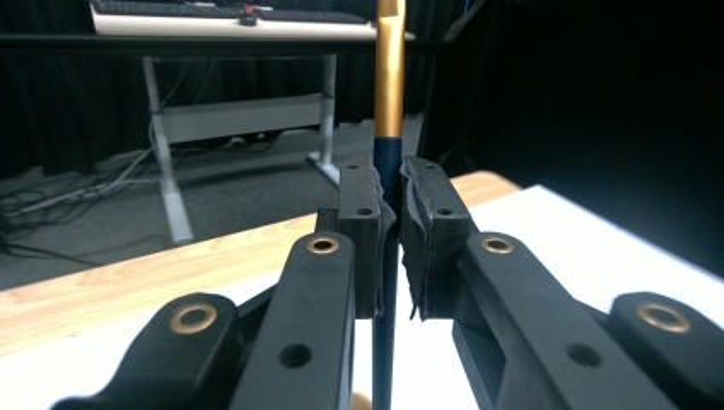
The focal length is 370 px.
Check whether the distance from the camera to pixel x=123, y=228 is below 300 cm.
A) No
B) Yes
B) Yes
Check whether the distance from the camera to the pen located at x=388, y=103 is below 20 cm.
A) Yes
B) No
A) Yes
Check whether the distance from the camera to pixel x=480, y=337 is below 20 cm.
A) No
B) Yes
B) Yes
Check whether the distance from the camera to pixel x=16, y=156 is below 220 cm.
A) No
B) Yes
B) Yes
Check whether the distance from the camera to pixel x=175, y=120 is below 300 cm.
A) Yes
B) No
A) Yes
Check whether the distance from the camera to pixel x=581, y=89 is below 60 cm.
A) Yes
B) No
B) No
